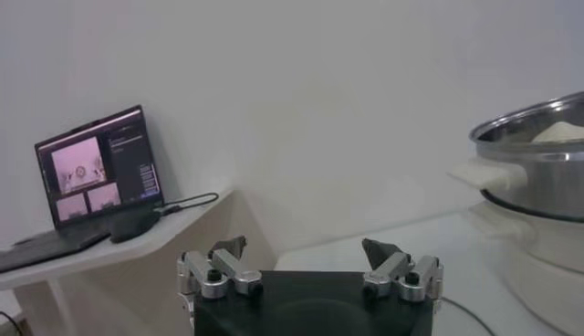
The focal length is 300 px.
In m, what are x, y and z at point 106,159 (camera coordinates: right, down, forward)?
(-0.504, -0.027, 0.801)

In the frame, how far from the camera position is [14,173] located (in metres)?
0.899

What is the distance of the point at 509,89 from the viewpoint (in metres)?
0.628

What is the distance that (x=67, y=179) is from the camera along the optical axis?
0.833m

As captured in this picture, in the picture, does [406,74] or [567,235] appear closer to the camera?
[567,235]

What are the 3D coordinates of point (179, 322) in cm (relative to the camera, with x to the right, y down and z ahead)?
(-34.0, 45.5, 88.6)

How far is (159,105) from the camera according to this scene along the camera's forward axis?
0.780 meters

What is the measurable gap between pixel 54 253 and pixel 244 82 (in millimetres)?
516

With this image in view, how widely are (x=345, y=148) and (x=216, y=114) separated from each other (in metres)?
0.331

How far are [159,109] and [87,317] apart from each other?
71.7 cm

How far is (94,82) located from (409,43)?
31.72 inches

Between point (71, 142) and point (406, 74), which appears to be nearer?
point (406, 74)

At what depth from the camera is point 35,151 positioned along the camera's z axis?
870mm

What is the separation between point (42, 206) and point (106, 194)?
274mm

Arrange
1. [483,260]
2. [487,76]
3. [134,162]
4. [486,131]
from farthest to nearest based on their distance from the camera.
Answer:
1. [134,162]
2. [487,76]
3. [483,260]
4. [486,131]

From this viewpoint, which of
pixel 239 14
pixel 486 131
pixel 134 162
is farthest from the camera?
pixel 134 162

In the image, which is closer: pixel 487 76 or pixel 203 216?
pixel 487 76

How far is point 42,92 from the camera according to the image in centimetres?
83.6

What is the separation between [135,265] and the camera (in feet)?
2.877

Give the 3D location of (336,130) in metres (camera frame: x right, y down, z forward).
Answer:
(0.100, -0.092, 0.708)

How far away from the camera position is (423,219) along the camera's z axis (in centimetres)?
70.2

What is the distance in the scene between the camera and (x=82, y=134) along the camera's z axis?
81.4 cm

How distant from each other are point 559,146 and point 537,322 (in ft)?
0.752
